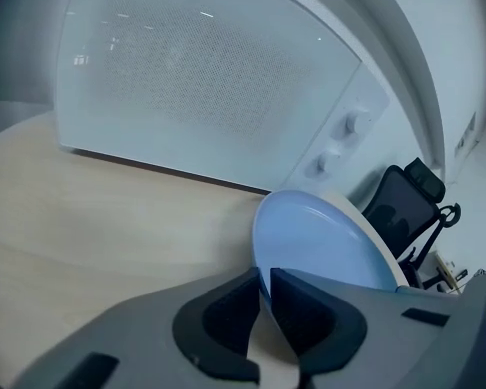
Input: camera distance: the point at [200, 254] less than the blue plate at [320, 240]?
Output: Yes
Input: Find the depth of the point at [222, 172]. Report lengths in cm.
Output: Close to 21.4 cm.
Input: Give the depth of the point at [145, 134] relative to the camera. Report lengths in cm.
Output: Approximately 16.2 cm.
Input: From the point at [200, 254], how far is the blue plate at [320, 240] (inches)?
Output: Estimated: 6.2 in.
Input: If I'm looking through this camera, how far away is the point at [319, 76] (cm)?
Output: Depth: 13.8 cm.
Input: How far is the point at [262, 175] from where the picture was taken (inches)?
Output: The point at [262, 175] sits about 9.0 in away.
